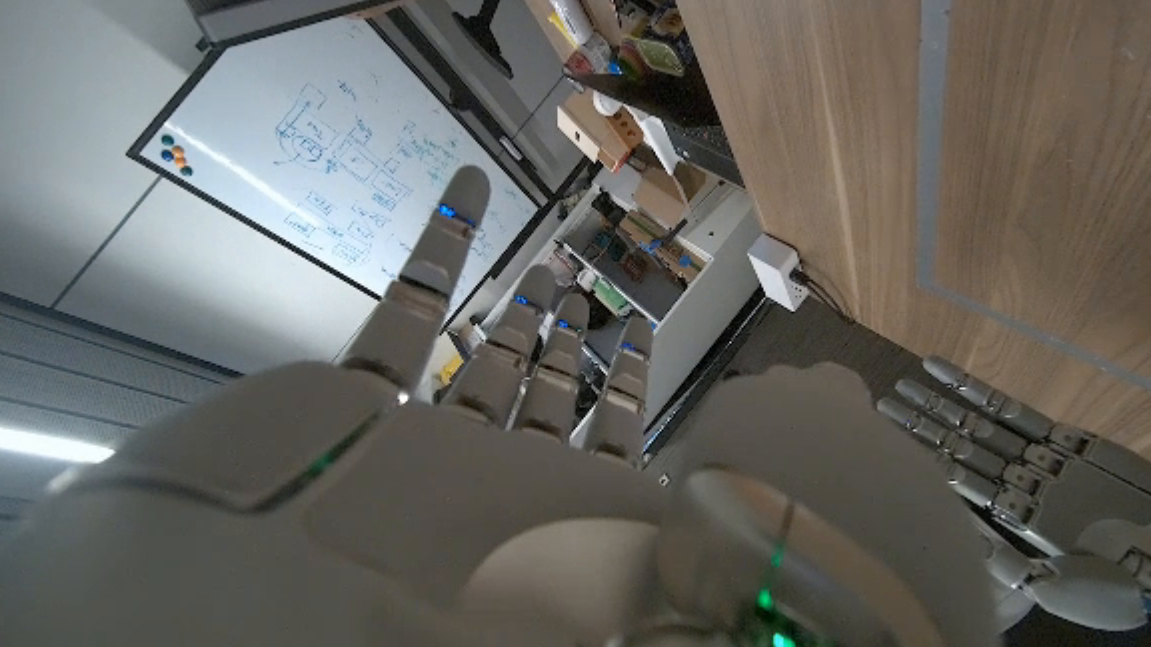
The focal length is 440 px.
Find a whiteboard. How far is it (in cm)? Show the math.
Pixel: (322, 146)
Edges: (294, 248), (403, 61)
Apparent size = √((403 − 294)² + (248 − 61)²) = 216 px
True size ≈ 75.2 cm
Distance from the camera = focal length × true size ÷ apparent size = 440 × 75.2 ÷ 216 = 153.2 cm
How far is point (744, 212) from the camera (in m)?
1.955
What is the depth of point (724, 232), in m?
1.957
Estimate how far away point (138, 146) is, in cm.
131.1
